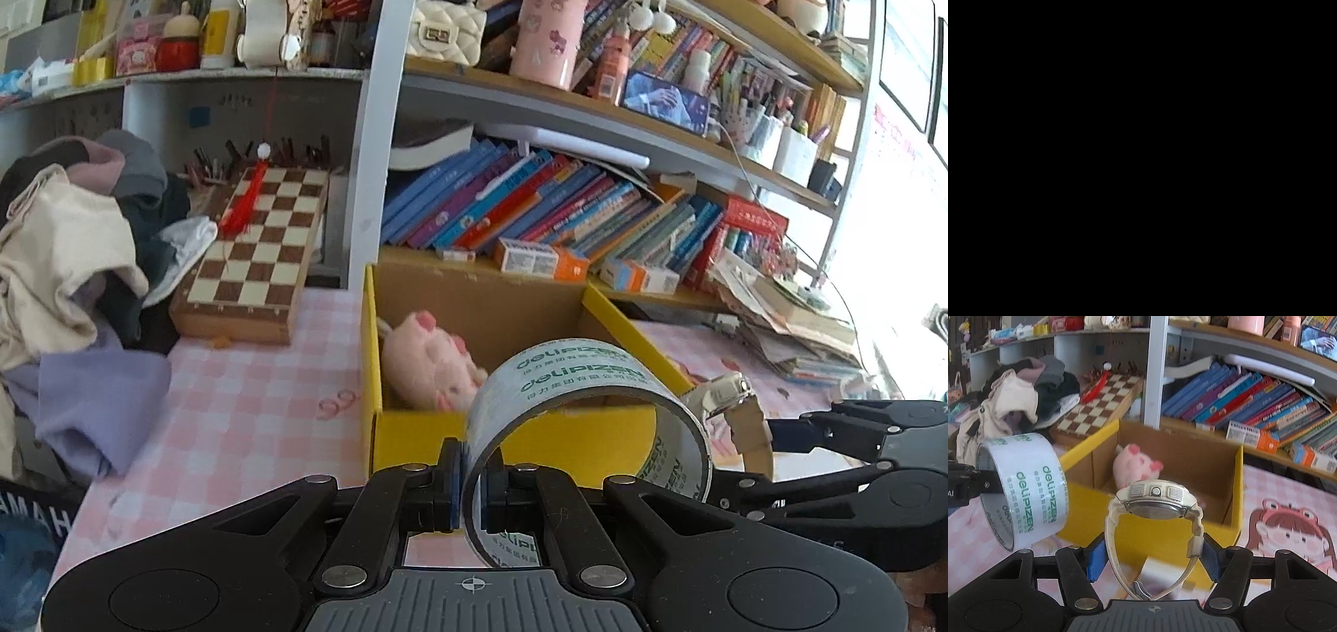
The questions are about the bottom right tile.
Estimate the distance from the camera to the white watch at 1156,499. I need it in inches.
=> Around 4.9 inches.
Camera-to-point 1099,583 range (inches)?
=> Around 10.7 inches.
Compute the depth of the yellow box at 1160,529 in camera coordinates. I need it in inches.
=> Around 9.1 inches.
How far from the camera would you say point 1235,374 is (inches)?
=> Around 21.5 inches.
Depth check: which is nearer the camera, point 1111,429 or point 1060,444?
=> Point 1111,429.
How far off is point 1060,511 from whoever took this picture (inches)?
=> Around 5.7 inches.
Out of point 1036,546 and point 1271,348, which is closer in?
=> Point 1036,546.
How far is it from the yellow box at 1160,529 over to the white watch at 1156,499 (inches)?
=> Around 4.6 inches.
